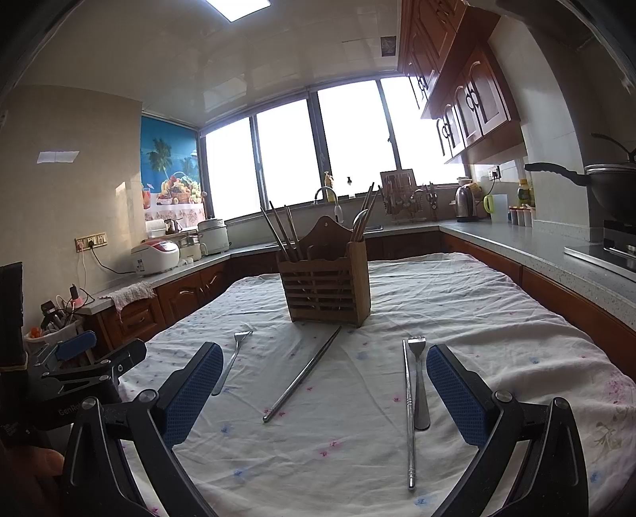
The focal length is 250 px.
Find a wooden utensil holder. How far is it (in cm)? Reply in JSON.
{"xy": [323, 289], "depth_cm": 41.5}
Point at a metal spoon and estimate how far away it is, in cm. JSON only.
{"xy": [239, 336], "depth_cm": 39.7}
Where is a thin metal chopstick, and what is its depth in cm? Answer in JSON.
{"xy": [308, 368], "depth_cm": 29.5}
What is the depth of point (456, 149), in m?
1.370
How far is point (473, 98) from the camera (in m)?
0.843
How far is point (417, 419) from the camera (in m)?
0.180
